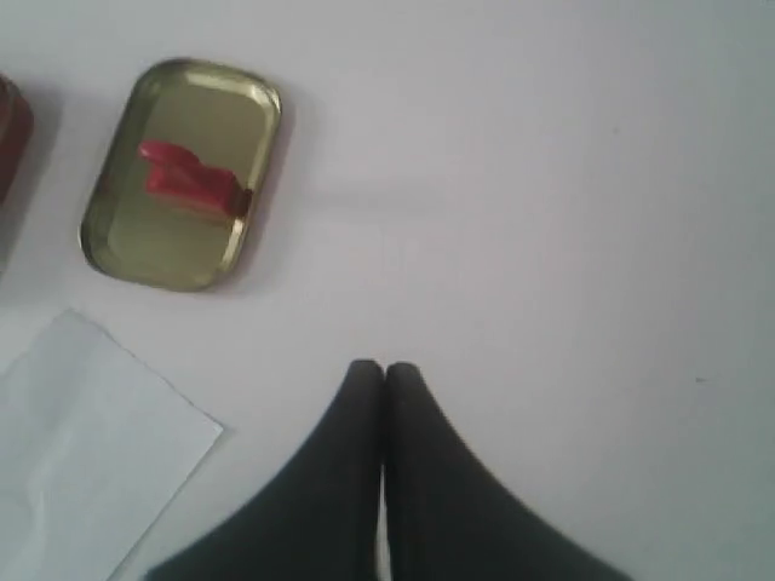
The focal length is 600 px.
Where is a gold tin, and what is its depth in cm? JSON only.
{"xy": [213, 109], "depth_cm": 36.4}
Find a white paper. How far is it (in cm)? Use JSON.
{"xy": [101, 441], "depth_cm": 30.7}
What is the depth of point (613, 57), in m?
0.378
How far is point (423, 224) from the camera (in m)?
0.342
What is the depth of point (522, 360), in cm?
31.8
